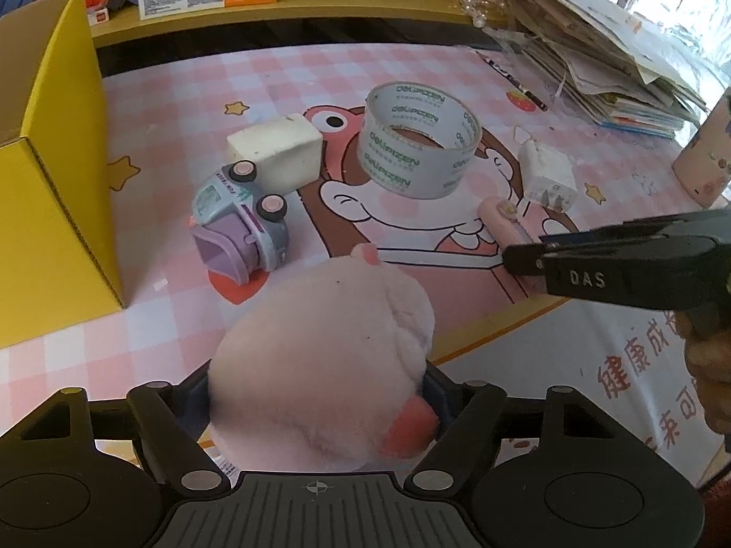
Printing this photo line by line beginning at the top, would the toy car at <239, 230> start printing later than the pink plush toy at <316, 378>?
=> No.
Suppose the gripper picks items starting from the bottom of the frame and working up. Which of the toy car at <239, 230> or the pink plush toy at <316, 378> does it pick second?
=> The toy car.
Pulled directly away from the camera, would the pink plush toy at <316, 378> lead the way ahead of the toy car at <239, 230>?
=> No.
